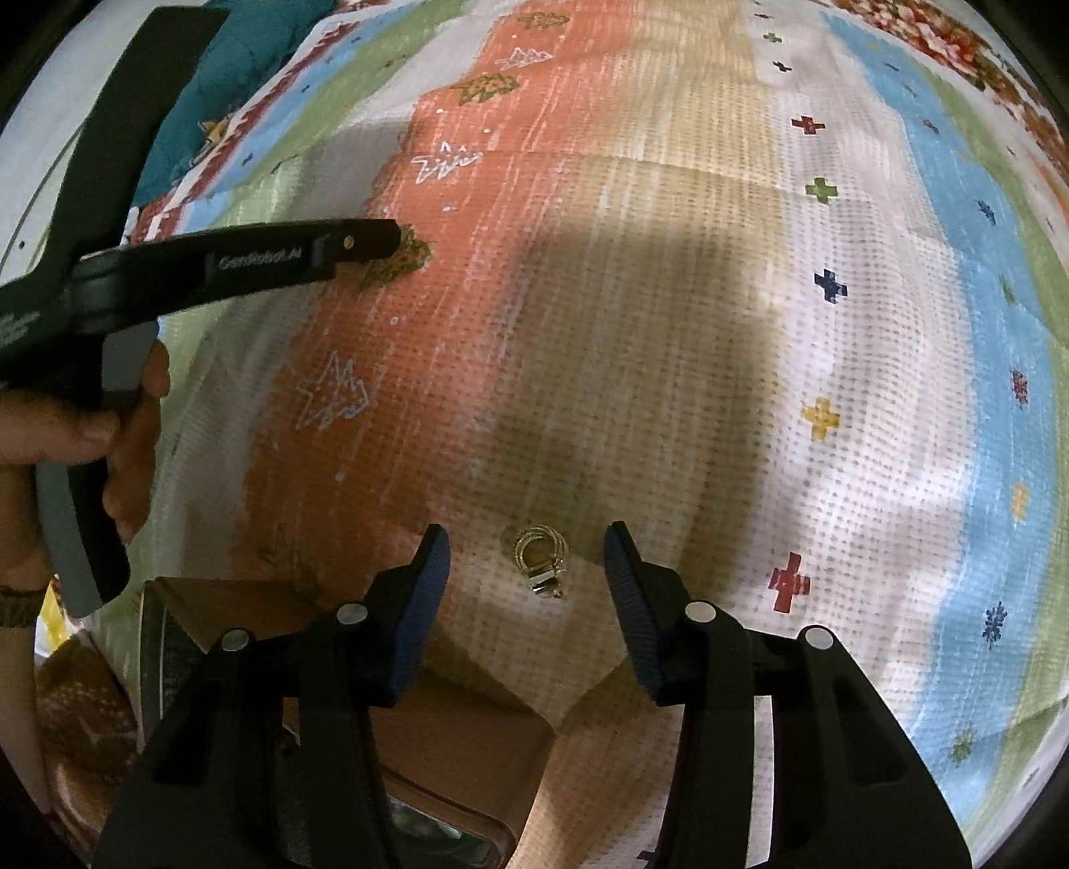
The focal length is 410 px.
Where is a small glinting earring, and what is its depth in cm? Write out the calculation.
Position in the image: (543, 562)
Endpoints: (535, 594), (543, 525)
Span in the image = √((543 - 535)² + (594 - 525)²) = 69 px
Actual span ≈ 2.3 cm
Distance from the camera = focal length · actual span / span in the image = 410 · 2.3 / 69 = 13.7 cm
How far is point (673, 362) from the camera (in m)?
0.14
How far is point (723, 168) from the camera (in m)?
0.15
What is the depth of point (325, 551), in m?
0.15
